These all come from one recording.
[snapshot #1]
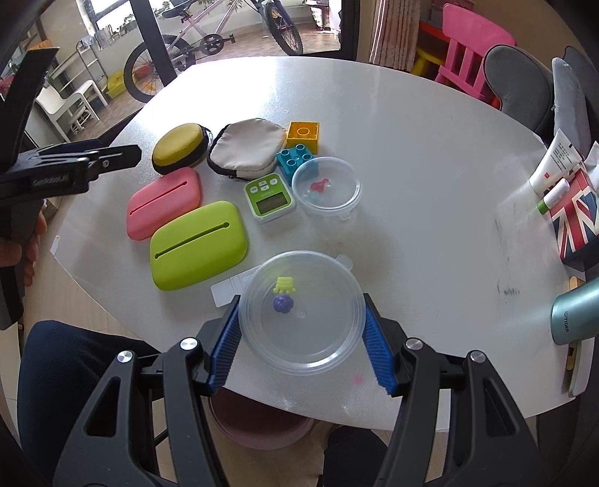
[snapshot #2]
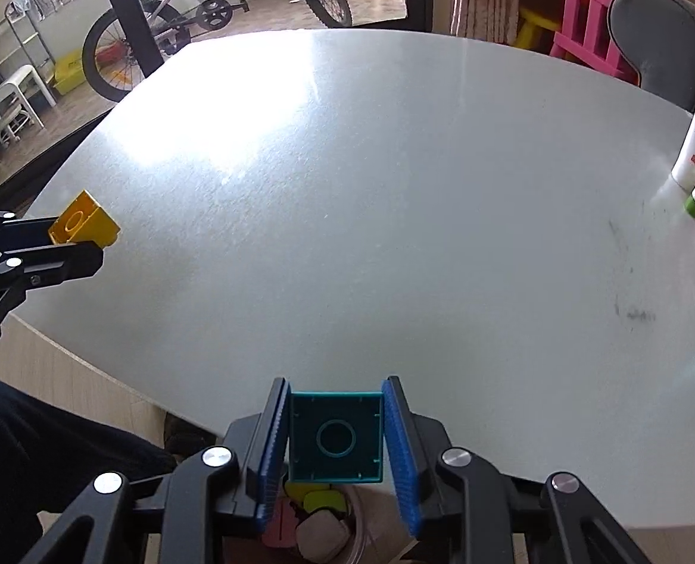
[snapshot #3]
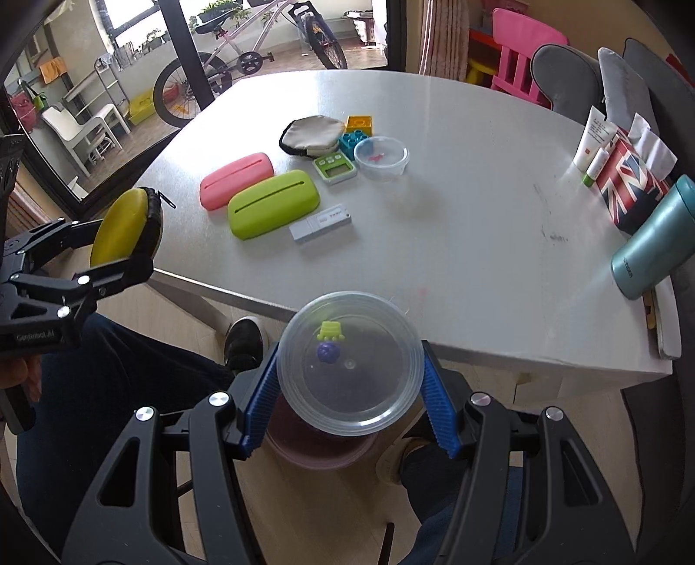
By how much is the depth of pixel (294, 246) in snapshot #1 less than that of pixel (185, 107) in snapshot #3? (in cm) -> 94.9
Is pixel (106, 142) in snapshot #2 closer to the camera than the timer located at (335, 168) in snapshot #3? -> no
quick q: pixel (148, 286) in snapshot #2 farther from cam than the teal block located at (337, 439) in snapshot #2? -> yes
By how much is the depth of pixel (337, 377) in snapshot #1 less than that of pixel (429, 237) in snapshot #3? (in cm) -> 8.9
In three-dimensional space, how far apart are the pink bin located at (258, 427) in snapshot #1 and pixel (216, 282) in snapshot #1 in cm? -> 42.1
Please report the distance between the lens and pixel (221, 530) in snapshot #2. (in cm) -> 6.1
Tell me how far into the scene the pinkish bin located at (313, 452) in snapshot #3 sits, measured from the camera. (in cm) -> 42.7
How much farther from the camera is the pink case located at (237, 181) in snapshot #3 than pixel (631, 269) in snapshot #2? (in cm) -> 6.5
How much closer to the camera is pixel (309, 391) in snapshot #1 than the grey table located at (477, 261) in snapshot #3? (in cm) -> 7.6
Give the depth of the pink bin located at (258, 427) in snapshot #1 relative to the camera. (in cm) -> 38.0
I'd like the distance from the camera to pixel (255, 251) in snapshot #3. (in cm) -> 24.7
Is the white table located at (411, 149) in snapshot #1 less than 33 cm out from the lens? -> yes
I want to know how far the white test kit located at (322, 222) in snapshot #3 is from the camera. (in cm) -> 24.3
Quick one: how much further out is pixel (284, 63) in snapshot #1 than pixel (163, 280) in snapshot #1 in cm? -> 17.8
